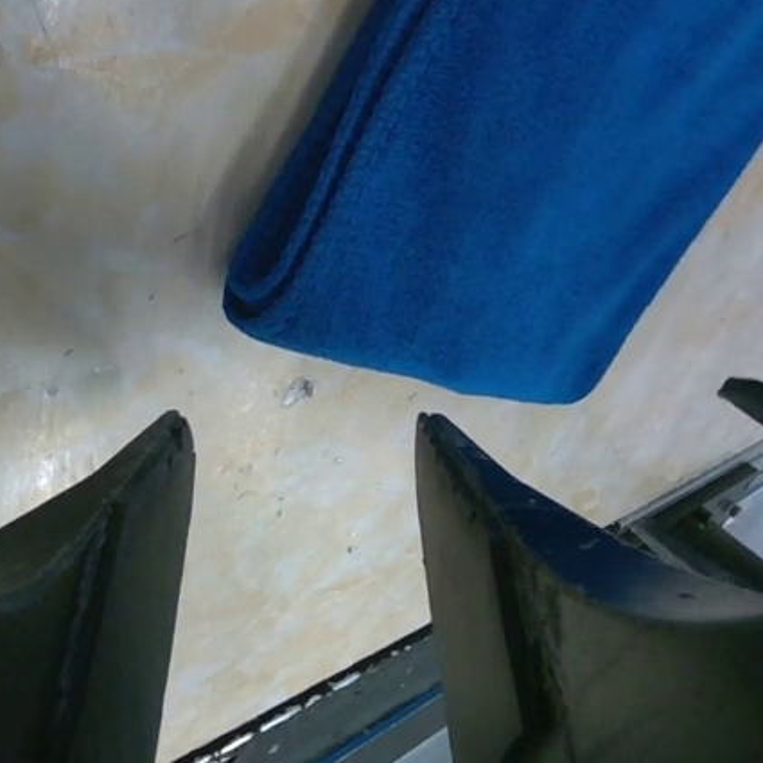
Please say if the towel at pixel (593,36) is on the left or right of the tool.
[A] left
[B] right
[B]
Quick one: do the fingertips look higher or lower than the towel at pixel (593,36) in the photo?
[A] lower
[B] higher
[A]
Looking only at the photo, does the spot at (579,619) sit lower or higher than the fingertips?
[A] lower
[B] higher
[A]
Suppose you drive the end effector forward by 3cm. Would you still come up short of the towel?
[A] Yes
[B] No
[A]
